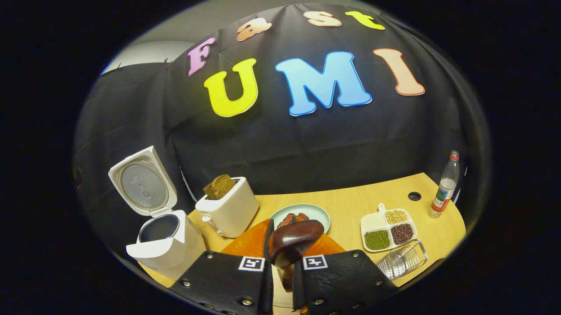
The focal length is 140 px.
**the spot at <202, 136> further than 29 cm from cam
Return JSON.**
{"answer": true}

